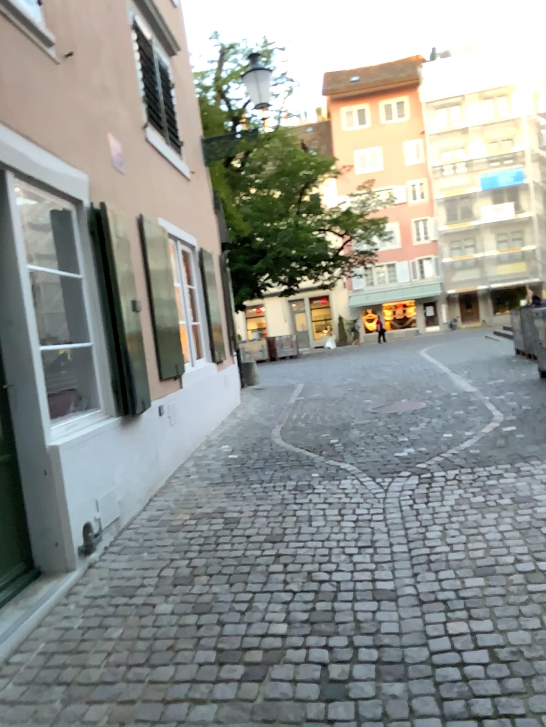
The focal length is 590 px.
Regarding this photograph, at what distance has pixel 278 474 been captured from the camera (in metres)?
4.97

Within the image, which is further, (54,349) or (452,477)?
(452,477)

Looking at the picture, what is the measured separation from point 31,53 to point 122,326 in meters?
1.81

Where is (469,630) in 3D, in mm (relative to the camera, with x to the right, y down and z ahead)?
(792, 1103, 2381)

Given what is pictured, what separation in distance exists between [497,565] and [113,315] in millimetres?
2908

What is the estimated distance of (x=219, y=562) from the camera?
3303mm

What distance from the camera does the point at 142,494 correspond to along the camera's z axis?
14.9 feet

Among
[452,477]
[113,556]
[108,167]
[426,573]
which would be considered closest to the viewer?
[426,573]

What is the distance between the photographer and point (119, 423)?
423 cm

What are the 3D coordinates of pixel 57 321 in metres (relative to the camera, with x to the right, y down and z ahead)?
(-1.44, -0.23, 3.97)

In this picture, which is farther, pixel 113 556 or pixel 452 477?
pixel 452 477

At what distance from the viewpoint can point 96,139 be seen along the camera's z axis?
4.50 m

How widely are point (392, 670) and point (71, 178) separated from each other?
10.8ft

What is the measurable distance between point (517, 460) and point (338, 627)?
2588 mm

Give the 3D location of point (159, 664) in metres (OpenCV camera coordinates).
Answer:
(-0.45, 1.24, 2.38)

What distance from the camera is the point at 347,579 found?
9.71 ft

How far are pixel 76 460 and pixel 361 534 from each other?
1724 mm

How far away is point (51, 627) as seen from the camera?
9.03ft

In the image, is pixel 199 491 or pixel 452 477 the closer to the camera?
pixel 452 477

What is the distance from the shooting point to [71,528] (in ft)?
11.0

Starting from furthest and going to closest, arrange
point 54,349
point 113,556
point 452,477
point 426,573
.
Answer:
1. point 452,477
2. point 54,349
3. point 113,556
4. point 426,573

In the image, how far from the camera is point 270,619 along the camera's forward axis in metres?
2.65

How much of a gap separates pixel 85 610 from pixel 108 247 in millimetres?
2421
